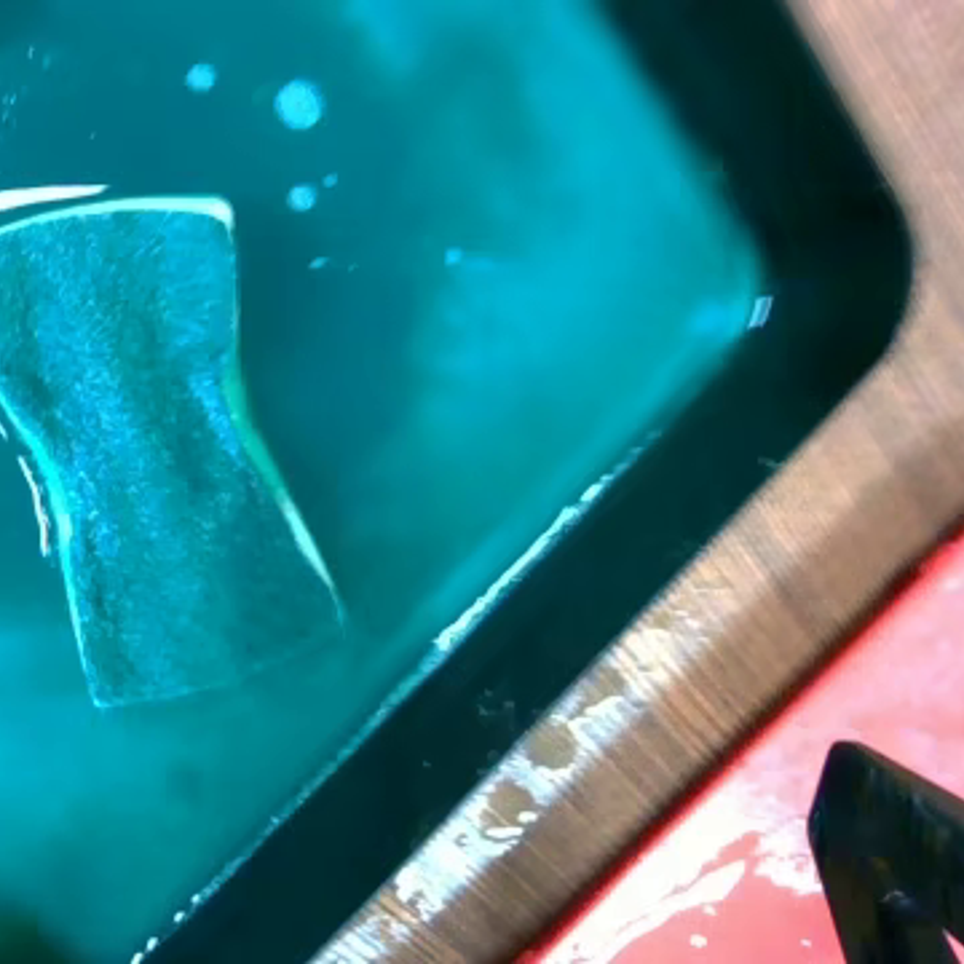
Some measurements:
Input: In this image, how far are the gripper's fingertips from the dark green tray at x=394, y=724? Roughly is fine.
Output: 4 inches.
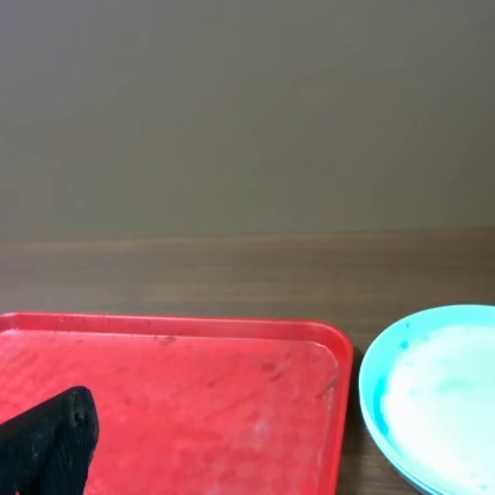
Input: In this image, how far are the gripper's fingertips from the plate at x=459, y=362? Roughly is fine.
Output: 11 inches.
